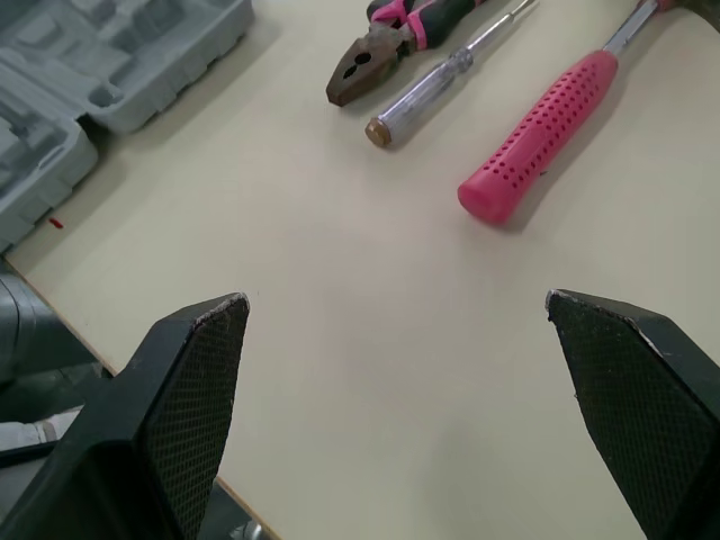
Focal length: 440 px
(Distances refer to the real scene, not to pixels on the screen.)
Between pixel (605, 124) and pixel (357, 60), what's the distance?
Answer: about 12.3 cm
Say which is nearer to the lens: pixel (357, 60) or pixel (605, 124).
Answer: pixel (605, 124)
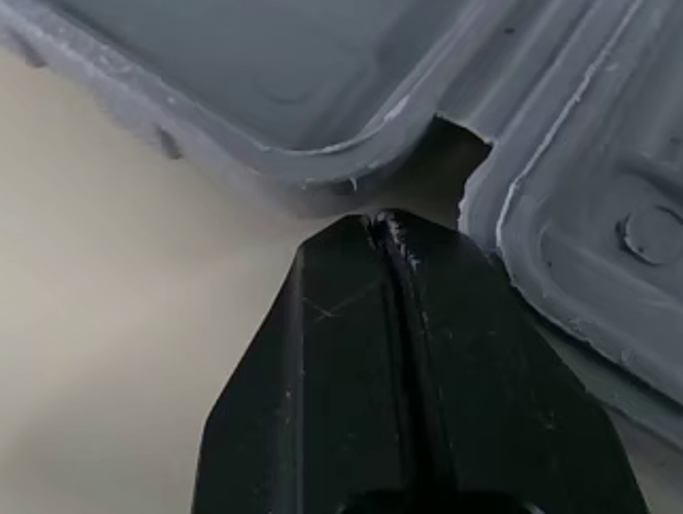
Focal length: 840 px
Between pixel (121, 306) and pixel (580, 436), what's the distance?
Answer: about 5.7 cm
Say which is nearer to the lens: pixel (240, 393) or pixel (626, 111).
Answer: pixel (240, 393)
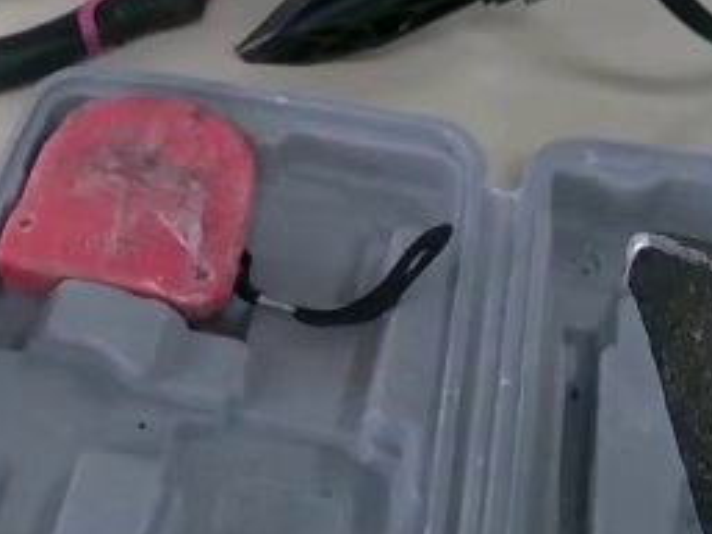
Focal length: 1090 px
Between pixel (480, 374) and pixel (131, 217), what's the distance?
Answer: about 8.9 cm
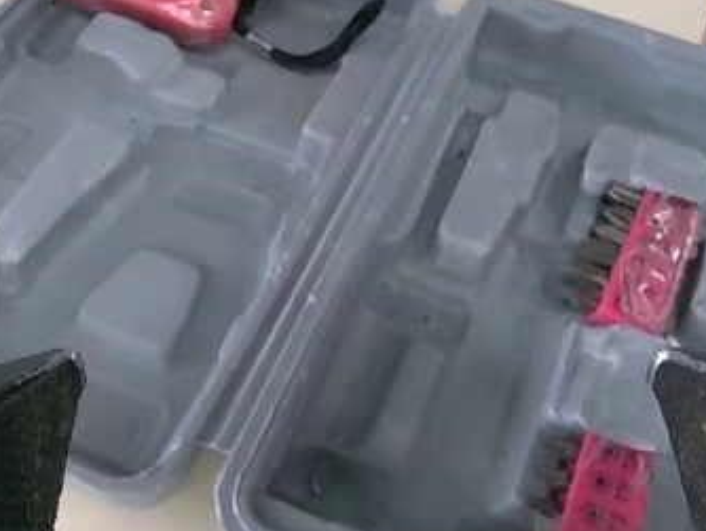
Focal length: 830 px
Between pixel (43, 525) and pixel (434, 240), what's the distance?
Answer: about 15.6 cm
